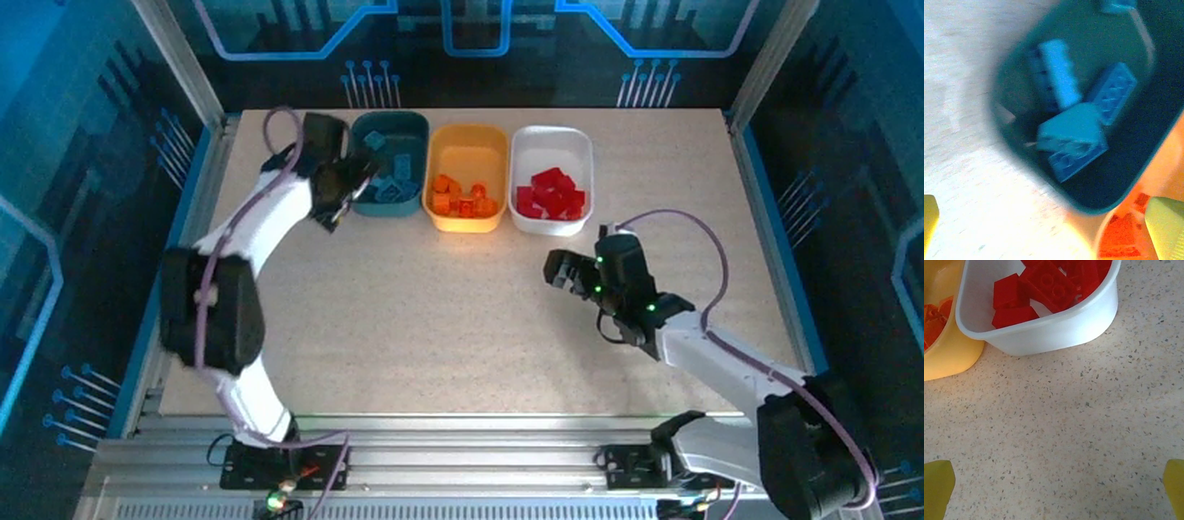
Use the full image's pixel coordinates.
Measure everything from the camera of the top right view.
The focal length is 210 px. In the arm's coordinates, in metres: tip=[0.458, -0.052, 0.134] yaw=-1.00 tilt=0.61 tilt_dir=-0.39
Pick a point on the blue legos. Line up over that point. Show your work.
Blue legos: pixel (1073, 132)
Going straight down, the gripper lands at: (978, 151)
Error right in the image ≈ 0.068 m
Error up in the image ≈ 0.019 m
Image right, in the arm's axes = (cos(yaw), sin(yaw)) = (cos(-1.00), sin(-1.00)) = (0.540, -0.841)
Image up, in the arm's axes = (-sin(yaw), cos(yaw)) = (0.841, 0.540)
Move = error right × image right + error up × image up = 0.068 × (0.540, -0.841) + 0.019 × (0.841, 0.540) = (0.053, -0.047) m
Target = tip + move = (0.458, -0.052) + (0.053, -0.047) = (0.511, -0.099) m
Distance to move = √(0.053² + (-0.047)²) = 0.071 m
Already lined up (within 0.02 m)? 0.071 ≥ 0.02, so no
